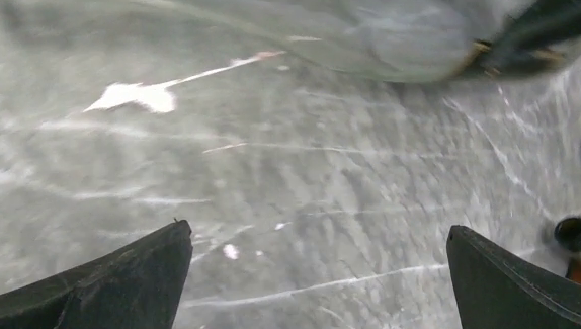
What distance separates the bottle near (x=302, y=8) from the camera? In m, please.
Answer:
roughly 0.234 m
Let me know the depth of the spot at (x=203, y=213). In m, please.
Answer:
roughly 0.213 m
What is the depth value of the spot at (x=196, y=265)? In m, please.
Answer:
roughly 0.212 m
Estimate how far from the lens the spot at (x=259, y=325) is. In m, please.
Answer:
roughly 0.228 m
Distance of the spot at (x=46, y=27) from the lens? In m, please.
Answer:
roughly 0.183 m
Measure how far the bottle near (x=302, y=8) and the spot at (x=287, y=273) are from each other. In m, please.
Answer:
roughly 0.141 m
